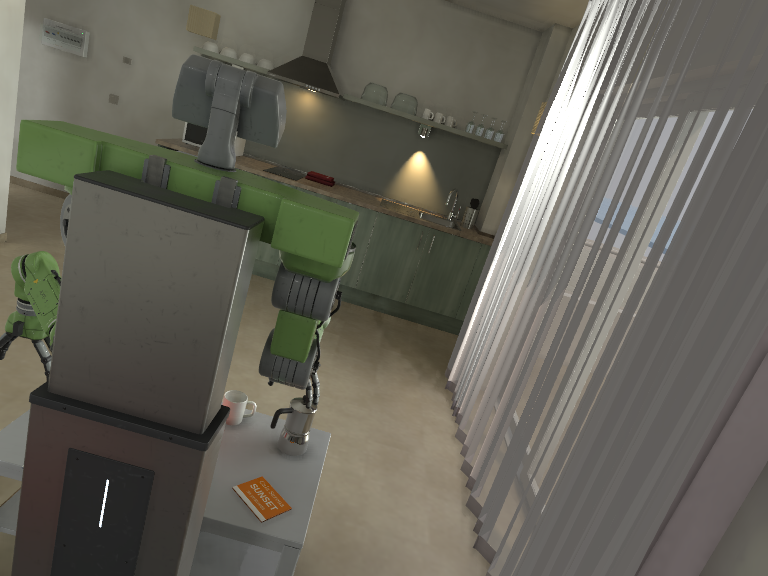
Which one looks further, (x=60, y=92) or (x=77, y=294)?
(x=60, y=92)

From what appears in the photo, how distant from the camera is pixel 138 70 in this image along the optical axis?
4.703 metres

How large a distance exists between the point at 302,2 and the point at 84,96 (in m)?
2.168

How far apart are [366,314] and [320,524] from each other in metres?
2.529

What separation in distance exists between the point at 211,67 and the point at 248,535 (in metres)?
1.163

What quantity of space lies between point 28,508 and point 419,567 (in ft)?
5.127

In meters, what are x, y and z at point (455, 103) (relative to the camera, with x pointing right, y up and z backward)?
(0.636, 1.641, -4.671)

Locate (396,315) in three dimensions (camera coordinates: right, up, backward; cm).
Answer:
(11.1, -24.5, -467.6)

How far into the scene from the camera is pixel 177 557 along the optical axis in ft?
2.853

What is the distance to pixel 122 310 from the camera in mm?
765

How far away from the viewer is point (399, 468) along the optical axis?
102.27 inches

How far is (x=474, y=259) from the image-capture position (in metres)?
4.452

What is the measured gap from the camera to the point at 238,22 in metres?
4.558

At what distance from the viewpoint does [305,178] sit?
4616 millimetres

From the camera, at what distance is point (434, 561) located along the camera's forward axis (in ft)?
6.858

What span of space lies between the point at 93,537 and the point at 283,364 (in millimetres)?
415

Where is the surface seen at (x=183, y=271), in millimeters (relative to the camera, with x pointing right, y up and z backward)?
(-284, 23, -745)

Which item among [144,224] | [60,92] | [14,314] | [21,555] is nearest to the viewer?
[144,224]

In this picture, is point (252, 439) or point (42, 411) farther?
point (252, 439)

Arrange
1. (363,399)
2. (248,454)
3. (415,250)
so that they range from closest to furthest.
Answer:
(248,454) < (363,399) < (415,250)

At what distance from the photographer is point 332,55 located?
4587 mm

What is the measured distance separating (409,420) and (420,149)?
105.29 inches

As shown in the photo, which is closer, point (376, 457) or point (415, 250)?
point (376, 457)
